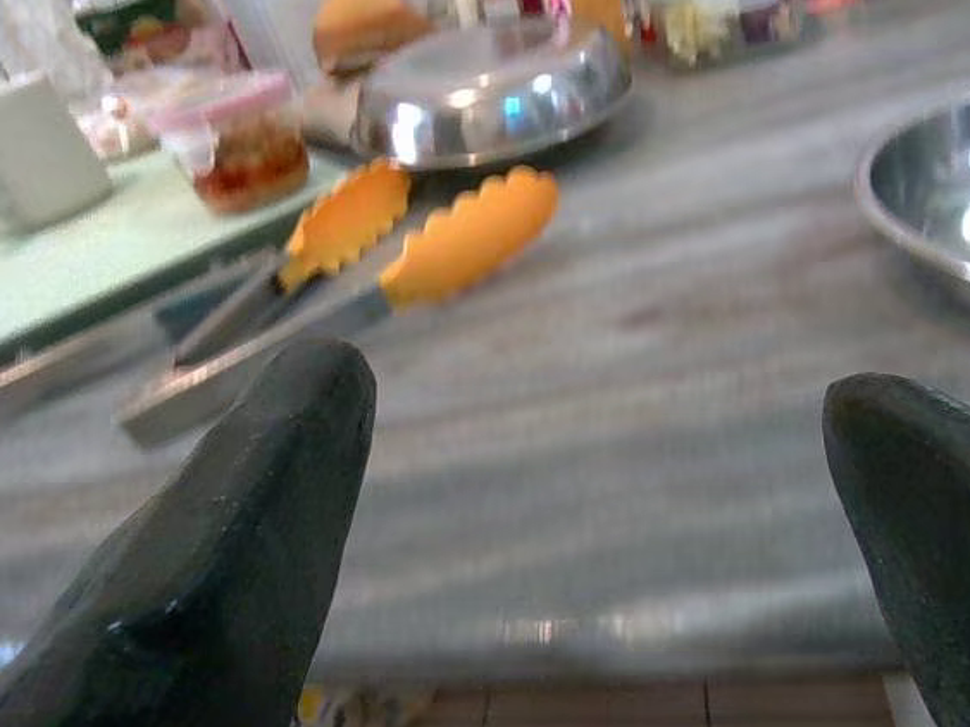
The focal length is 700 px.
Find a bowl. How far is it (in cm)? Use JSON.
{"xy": [538, 90], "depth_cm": 35.2}
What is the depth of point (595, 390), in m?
0.210
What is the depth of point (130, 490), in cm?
22.4
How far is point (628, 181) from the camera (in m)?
0.326
